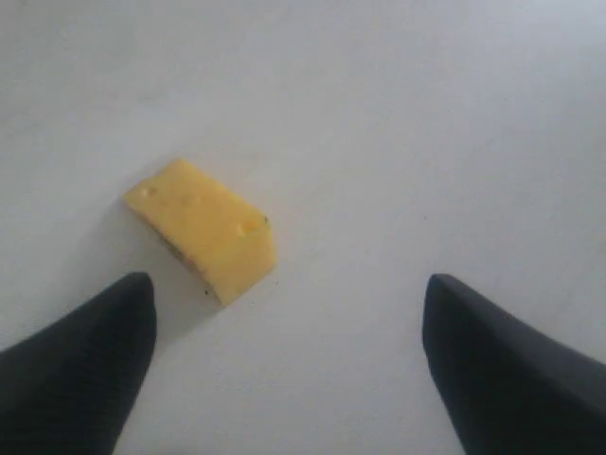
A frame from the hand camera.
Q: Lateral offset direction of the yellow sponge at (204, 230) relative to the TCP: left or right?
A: left
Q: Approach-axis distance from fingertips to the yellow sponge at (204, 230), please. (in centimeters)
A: That'd be 6.8 cm.
